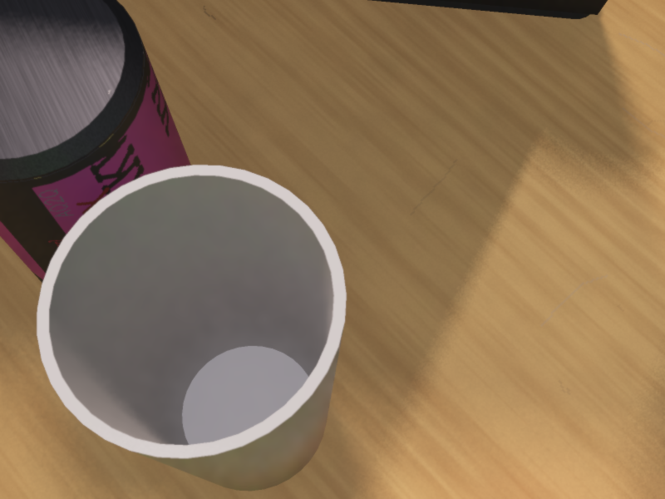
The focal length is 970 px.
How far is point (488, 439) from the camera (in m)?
0.332
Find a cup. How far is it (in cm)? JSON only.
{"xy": [198, 323], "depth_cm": 32.0}
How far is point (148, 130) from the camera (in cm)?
27.0
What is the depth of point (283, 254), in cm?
27.4
